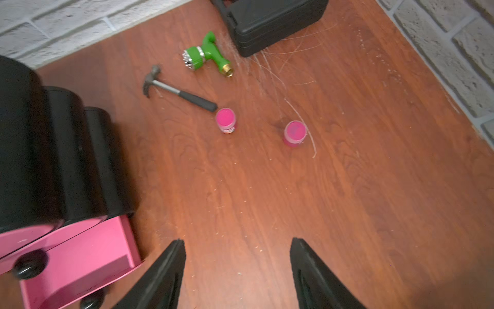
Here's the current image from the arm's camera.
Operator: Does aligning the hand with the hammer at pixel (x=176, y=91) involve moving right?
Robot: No
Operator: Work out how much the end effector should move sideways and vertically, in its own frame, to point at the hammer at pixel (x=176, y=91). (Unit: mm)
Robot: 137 left, then 35 up
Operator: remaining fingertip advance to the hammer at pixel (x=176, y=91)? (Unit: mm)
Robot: 308
